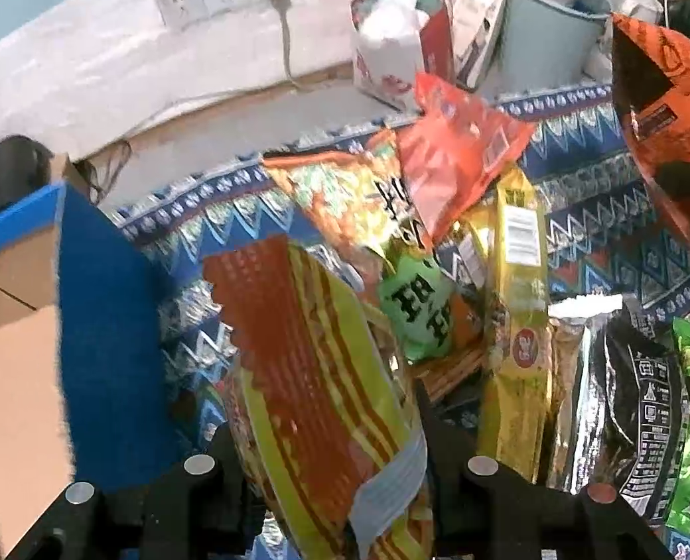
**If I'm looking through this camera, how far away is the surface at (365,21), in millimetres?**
The z-distance from the camera to the surface at (365,21) is 590 millimetres.

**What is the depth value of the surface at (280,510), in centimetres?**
The surface at (280,510) lies at roughly 6.4 centimetres from the camera.

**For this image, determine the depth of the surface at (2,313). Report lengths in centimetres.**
The surface at (2,313) is at a depth of 25.5 centimetres.

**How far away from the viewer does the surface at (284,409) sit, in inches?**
Seen from the camera, the surface at (284,409) lies at a depth of 2.7 inches.

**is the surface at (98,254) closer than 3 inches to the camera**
No.

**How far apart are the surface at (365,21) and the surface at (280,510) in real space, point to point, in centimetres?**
A straight line from the surface at (365,21) to the surface at (280,510) would be 71.4 centimetres long.

